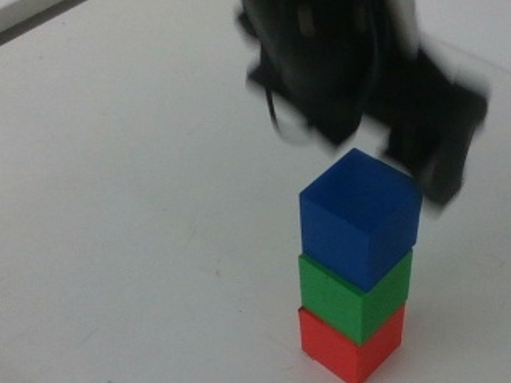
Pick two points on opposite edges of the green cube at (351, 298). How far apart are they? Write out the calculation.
Physical span ≈ 6.6 cm
Edges: (302, 300), (407, 297)
Apparent span = √((407 - 302)² + (300 - 297)²) = 105 px
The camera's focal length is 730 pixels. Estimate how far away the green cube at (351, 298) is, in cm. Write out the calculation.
Depth = focal length · physical span / apparent span = 730 · 6.6 / 105 = 45.9 cm
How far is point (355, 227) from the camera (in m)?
0.375
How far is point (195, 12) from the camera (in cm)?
76.7
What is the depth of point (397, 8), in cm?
29.2
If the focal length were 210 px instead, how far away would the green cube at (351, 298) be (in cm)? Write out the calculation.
Depth = focal length · physical span / apparent span = 210 · 6.6 / 105 = 13.2 cm
